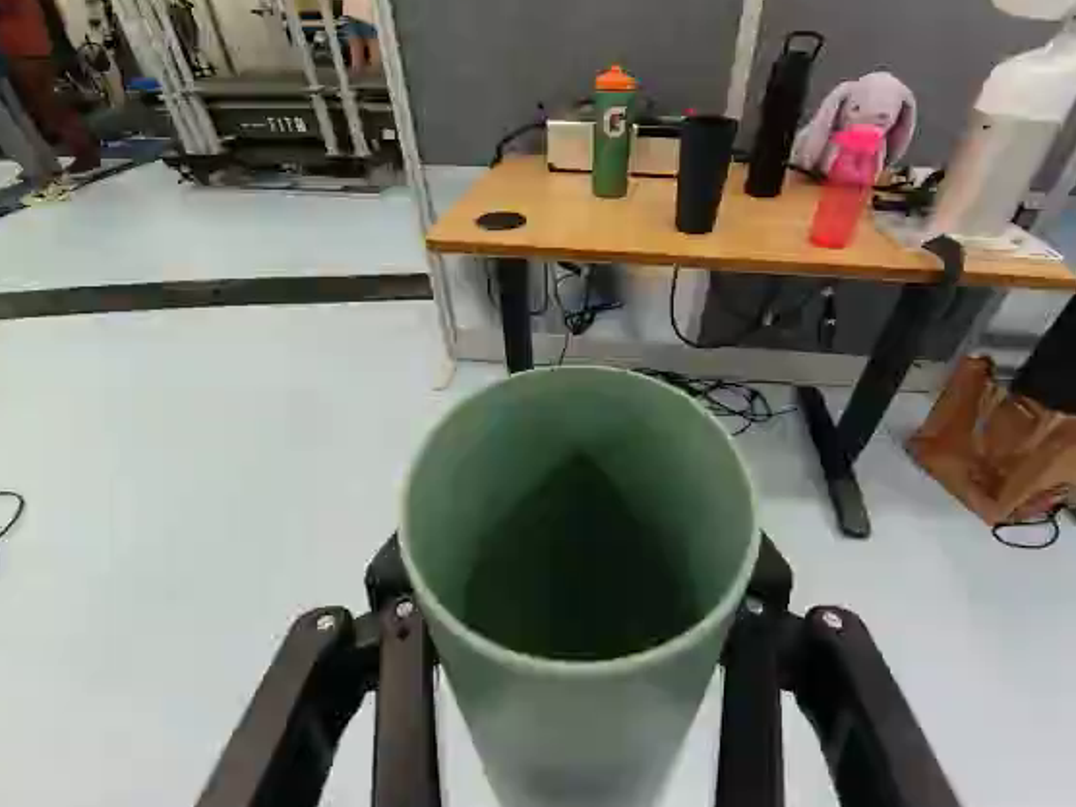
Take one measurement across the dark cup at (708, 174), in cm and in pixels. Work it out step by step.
Physical size ≈ 7.5 cm
Opposite edges: (680, 171), (726, 177)
Size in the image = sqrt((726 - 680)^2 + (177 - 171)^2) = 46 px
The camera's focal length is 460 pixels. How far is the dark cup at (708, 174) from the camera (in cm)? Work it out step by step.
Depth = focal length * physical size / size in the image = 460 * 7.5 / 46 = 75.0 cm
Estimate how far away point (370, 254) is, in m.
2.314
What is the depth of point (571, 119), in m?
1.045
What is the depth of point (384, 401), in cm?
145.1
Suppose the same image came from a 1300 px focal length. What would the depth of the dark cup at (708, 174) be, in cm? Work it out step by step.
Depth = focal length * physical size / size in the image = 1300 * 7.5 / 46 = 212.0 cm
